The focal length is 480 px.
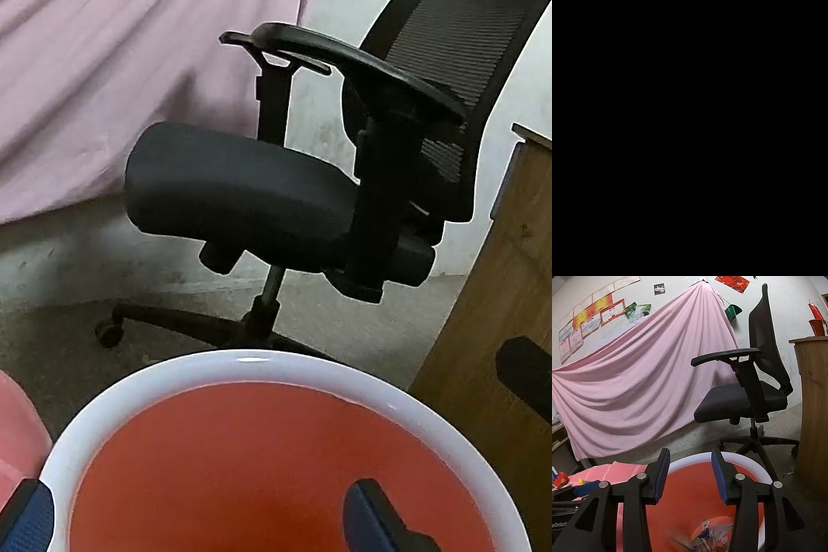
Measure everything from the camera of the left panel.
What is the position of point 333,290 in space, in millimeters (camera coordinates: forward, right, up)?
(1605, 194, -46)

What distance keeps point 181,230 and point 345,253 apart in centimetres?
19.3

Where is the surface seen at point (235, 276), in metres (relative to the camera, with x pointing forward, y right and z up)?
(1.378, -0.116, -0.002)

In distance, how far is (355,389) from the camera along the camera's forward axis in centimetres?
33.4

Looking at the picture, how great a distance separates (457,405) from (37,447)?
25.97 inches

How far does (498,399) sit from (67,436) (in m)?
0.638

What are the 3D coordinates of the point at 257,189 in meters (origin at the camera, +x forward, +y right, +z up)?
(0.583, -0.021, 0.106)

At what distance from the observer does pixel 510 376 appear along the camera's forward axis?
14.9cm

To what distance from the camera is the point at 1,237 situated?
0.927m

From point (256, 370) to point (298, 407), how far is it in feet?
0.136

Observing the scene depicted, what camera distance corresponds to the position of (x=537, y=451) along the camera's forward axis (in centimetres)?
60.0

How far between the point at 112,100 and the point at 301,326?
771 mm

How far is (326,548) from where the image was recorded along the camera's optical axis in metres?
0.346

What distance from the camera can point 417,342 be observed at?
148.4cm

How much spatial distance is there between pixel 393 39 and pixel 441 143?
14.36 inches

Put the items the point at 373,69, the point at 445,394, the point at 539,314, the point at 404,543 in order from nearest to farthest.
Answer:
1. the point at 404,543
2. the point at 373,69
3. the point at 539,314
4. the point at 445,394

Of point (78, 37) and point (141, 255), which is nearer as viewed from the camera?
point (78, 37)

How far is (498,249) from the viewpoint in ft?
2.183

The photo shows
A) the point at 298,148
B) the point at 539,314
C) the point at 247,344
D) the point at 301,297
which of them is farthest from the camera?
the point at 301,297

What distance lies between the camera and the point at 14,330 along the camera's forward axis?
3.208 feet

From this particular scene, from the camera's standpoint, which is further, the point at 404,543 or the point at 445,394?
the point at 445,394

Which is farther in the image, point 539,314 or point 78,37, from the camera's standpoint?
point 78,37

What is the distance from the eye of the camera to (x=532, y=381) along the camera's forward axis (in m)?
0.142
